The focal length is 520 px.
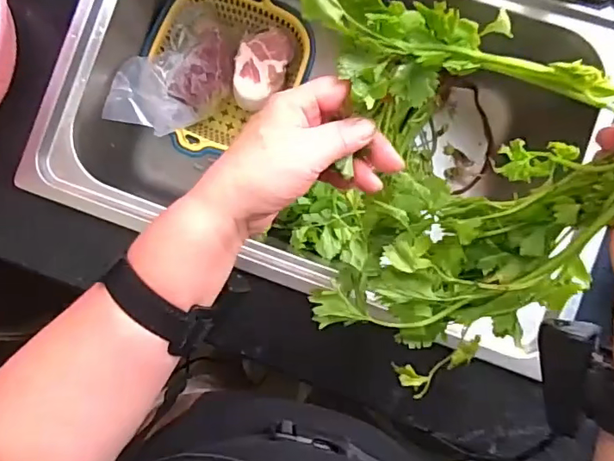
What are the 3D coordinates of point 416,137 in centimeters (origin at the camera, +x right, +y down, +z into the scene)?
(14.2, -13.0, 74.8)

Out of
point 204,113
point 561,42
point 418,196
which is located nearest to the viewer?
point 418,196

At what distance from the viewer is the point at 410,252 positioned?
37.9cm

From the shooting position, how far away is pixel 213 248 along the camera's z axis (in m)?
0.310

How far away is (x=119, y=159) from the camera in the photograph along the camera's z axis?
2.161 ft

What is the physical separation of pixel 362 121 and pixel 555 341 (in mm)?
195

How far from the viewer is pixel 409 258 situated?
1.243 ft

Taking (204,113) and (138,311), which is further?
(204,113)

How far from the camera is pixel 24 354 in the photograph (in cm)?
30.0

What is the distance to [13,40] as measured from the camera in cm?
47.2

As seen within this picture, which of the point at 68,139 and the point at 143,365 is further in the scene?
the point at 68,139

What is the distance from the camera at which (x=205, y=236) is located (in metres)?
0.303

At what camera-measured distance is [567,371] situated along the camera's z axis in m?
0.373

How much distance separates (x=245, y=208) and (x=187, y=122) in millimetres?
385

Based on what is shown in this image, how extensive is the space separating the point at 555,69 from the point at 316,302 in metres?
0.204

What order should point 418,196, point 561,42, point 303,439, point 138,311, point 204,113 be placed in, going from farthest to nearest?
point 204,113 > point 561,42 > point 418,196 > point 303,439 > point 138,311

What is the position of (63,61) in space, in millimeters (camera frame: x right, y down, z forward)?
(-260, -179, 507)

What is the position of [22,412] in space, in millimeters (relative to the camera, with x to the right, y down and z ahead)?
(-164, 104, 279)

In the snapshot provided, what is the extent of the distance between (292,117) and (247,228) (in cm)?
7.4

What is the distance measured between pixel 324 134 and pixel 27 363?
0.227 m

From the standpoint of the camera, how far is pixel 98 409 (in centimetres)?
29.0

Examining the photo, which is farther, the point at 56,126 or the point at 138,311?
the point at 56,126

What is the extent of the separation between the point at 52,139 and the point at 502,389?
0.526 meters
